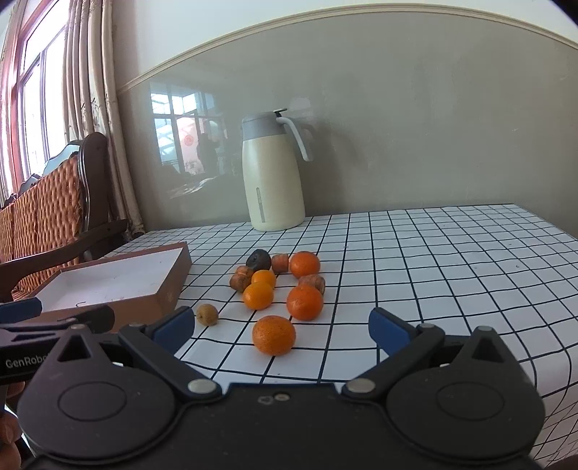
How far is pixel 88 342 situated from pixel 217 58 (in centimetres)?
82.8

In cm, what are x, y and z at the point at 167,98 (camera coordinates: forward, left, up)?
(71.8, 37.9, 47.7)

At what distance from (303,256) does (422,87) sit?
548 mm

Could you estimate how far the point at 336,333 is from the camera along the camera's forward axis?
0.256 metres

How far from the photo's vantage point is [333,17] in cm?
51.8

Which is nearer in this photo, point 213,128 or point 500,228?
point 500,228

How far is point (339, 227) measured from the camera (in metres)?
0.572

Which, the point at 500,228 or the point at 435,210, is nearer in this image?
the point at 500,228

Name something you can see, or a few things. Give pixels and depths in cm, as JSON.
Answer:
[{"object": "small tan fruit", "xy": [207, 313], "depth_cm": 29.2}, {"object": "dark fruit", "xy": [258, 260], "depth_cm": 40.1}]

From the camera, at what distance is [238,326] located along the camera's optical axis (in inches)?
11.53

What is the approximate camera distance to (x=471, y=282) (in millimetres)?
278

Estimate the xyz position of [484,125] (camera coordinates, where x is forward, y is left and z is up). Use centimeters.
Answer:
(50.9, -52.5, 31.7)

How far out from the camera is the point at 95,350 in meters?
0.061

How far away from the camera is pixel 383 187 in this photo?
2.128 ft

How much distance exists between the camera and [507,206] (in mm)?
509

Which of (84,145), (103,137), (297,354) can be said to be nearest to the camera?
(297,354)

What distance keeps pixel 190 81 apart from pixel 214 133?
20.1cm

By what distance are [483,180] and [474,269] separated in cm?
42.3
